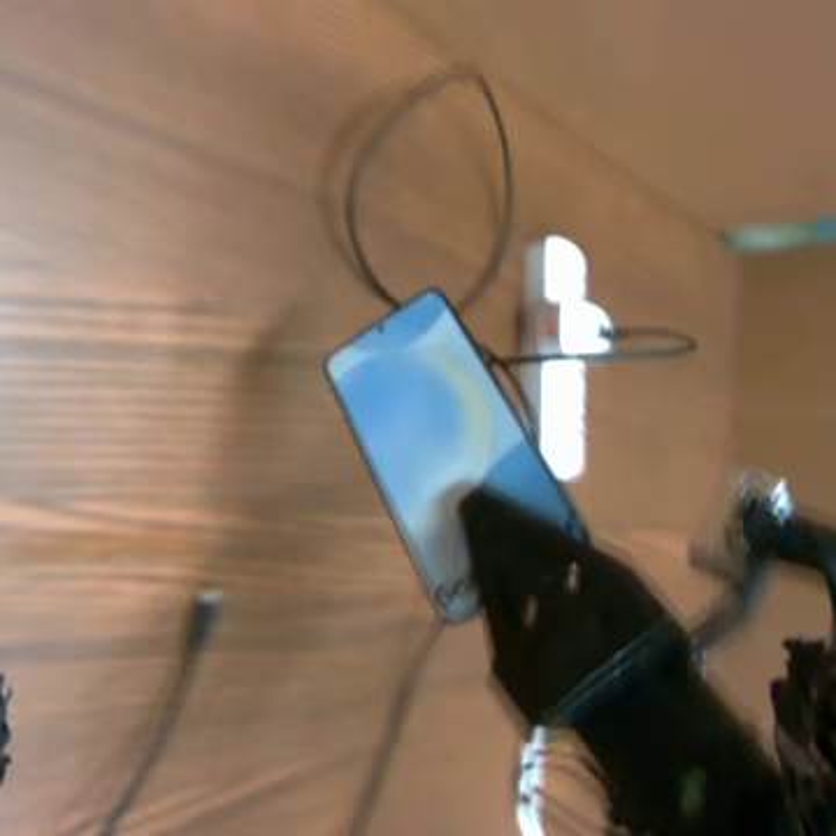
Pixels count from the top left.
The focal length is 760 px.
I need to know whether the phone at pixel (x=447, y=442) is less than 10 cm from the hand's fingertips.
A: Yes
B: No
B
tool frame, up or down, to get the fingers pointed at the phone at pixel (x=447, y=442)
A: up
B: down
B
